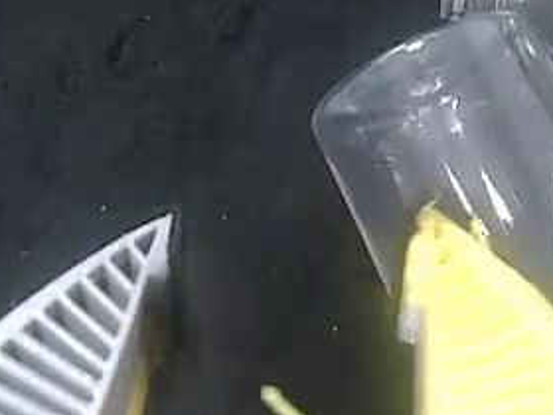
### How much distance separates the camera from point <194, 216> (m)? Just the number.
0.177

### So how far away from us is point <226, 346> in this picture (m)? Just the number.
0.171

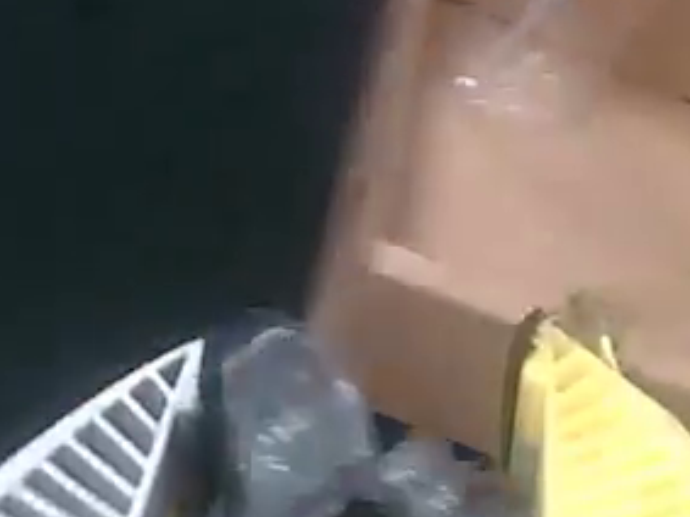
### How much distance separates the camera from point <140, 123> (m)? Just the number.
0.272

### So how far away from us is point <345, 242> in this picture (m)? Just the number.
0.240

